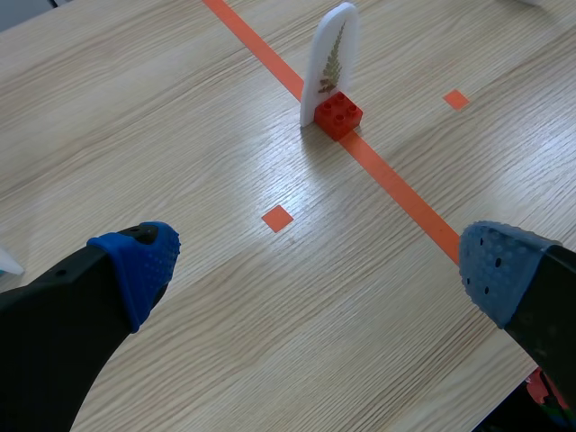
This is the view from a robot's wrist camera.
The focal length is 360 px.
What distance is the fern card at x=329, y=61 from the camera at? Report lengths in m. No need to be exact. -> Approximately 0.28 m.
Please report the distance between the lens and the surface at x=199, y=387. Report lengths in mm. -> Roughly 257 mm.
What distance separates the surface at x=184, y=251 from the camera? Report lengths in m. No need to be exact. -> Somewhere near 0.30 m.
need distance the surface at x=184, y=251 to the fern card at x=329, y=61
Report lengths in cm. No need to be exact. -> 20 cm
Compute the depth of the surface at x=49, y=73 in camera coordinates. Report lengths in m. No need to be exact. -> Estimated at 0.39 m.
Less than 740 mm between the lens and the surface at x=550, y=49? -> yes
